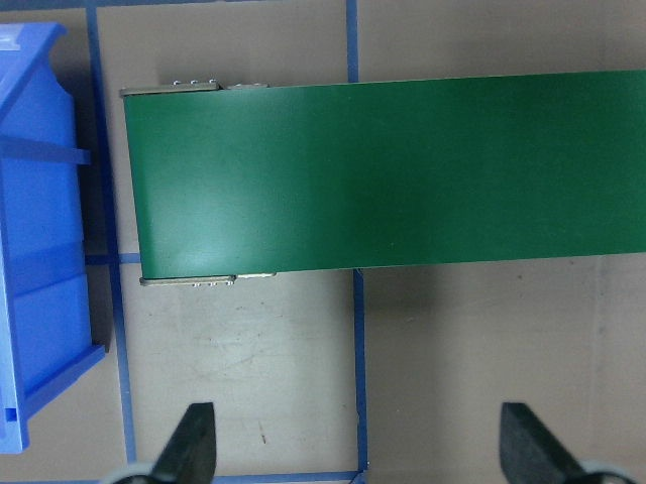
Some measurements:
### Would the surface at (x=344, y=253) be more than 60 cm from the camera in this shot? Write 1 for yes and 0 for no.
0

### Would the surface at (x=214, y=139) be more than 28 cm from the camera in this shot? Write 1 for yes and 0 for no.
1

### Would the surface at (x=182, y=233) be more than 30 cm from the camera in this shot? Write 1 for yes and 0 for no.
1

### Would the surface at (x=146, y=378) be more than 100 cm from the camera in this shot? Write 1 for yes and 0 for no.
0

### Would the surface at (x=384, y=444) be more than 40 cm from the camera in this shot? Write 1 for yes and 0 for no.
1

